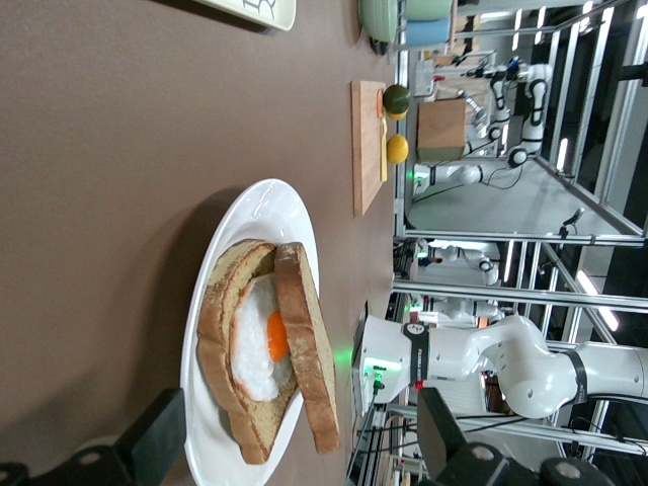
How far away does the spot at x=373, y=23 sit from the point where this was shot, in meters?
Close to 0.685 m.
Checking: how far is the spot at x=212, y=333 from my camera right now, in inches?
That's 9.4 in.
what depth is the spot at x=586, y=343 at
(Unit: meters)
Looks like 0.803 m.
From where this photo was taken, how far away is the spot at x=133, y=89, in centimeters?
18.9 cm, roughly.
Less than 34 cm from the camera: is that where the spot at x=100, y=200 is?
yep
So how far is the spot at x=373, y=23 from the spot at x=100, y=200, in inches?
25.9 in or so.
